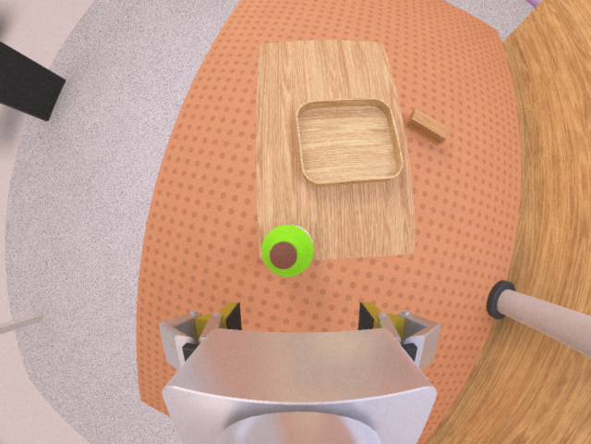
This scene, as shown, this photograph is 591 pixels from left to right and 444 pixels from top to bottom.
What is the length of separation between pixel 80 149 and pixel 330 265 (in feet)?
7.55

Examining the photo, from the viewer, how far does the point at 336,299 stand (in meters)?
0.39

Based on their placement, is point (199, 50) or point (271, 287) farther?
point (199, 50)

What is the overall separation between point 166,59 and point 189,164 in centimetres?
167.6

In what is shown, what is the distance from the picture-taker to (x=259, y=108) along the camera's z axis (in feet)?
1.33

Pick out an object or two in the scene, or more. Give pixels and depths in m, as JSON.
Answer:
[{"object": "tray", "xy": [347, 141], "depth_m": 0.392}, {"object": "block", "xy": [427, 127], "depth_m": 0.352}, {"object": "bottle", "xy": [287, 251], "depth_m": 0.247}]

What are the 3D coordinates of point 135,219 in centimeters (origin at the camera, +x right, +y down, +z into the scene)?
(-106.8, -1.5, 128.8)

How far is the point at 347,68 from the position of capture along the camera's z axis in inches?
15.67

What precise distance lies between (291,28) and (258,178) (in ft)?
1.25

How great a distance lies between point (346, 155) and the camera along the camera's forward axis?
39.2 cm

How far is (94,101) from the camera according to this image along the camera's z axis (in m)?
1.36

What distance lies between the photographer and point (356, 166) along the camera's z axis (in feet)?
1.28

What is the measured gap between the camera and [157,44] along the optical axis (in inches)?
52.20

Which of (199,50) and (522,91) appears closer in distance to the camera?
(522,91)

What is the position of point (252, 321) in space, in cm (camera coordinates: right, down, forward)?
(-8.0, 18.6, 40.1)

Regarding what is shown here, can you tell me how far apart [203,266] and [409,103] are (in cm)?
52.3

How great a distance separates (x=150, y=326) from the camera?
415 mm
